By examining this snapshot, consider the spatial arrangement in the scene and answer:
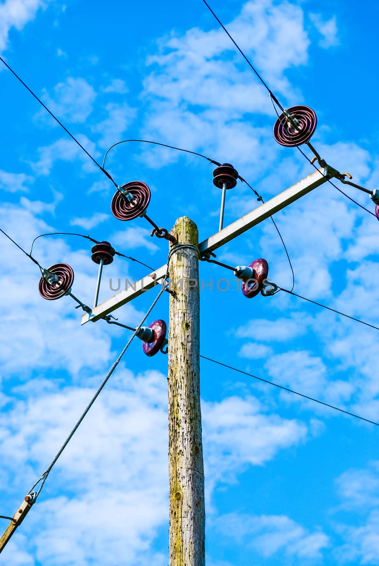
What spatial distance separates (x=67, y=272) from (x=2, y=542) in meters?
3.55

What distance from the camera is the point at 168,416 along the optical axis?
522 centimetres

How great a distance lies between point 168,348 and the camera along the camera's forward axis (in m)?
5.61

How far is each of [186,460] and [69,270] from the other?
12.4 ft

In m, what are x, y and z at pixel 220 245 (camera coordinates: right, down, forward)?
(0.31, -0.37, 6.46)

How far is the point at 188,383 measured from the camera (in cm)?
527

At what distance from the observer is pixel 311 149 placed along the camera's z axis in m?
6.06

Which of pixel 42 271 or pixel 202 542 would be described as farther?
pixel 42 271

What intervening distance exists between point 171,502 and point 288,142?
3625 mm

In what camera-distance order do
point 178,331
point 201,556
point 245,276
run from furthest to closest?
point 245,276, point 178,331, point 201,556

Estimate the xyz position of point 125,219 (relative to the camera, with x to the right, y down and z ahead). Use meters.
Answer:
(-0.70, -0.70, 7.12)

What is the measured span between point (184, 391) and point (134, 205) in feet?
8.34

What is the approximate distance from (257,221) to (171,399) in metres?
2.04

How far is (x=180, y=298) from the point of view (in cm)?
580

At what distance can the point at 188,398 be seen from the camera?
518 centimetres

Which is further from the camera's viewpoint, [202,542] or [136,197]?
[136,197]

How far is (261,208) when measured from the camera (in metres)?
6.31

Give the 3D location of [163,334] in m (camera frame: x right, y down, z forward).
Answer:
(-0.29, 0.57, 7.21)

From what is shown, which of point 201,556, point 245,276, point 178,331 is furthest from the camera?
point 245,276

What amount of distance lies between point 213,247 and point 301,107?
1.63 meters

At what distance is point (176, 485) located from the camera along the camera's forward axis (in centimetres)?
484

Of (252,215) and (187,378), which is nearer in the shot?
(187,378)

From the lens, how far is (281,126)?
21.4ft
